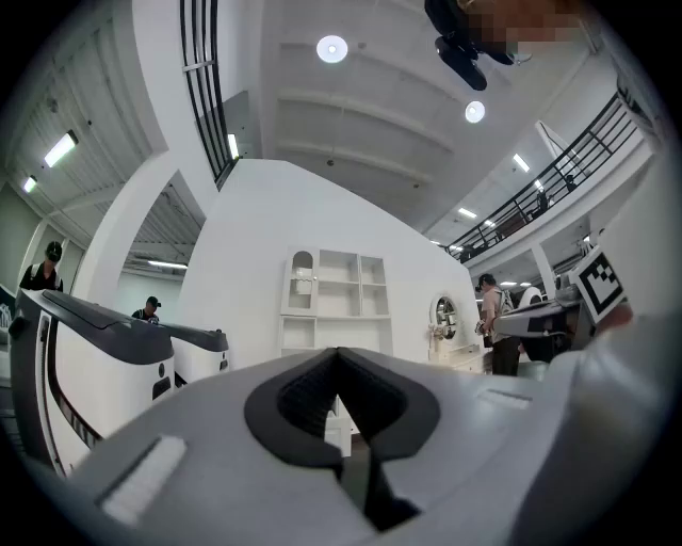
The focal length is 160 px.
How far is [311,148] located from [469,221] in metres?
7.468

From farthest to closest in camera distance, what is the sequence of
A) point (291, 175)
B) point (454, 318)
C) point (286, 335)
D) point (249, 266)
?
point (291, 175) → point (454, 318) → point (249, 266) → point (286, 335)

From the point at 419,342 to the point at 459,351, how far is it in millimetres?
610

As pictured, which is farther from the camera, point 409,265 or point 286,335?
point 409,265

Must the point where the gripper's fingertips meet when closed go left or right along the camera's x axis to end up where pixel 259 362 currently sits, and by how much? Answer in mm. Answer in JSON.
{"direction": "left", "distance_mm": 712}

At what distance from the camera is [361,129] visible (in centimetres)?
373.6

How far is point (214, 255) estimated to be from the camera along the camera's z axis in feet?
4.915

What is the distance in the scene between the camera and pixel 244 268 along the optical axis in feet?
5.021

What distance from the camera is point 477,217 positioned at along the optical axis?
598.7 cm

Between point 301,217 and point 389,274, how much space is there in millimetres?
1317

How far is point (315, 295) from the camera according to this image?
1339mm

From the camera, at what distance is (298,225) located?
1879 mm

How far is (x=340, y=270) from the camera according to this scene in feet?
5.867

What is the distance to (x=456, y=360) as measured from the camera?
151.9cm

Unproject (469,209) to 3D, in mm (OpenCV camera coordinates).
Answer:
(5816, -2708, 5693)

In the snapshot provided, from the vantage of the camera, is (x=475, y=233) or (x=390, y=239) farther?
(x=475, y=233)

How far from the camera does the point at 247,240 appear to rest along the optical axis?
5.422ft

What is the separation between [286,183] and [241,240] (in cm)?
109.4

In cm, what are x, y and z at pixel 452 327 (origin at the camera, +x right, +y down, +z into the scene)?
(156.8, 78.6, 186.3)

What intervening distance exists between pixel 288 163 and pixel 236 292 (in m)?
2.204

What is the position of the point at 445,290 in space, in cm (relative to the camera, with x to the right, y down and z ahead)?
(159.9, 29.6, 210.9)

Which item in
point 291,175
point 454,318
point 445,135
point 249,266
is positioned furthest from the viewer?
point 445,135

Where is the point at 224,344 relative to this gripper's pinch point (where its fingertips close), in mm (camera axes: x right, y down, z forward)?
(-827, 484, 848)

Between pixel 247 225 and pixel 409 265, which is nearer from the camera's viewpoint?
pixel 247 225

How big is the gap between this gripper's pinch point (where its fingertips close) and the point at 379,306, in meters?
1.614

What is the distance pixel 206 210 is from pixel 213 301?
1.140 metres

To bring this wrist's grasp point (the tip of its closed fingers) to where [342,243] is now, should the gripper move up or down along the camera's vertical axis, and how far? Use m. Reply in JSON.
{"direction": "up", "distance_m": 0.381}
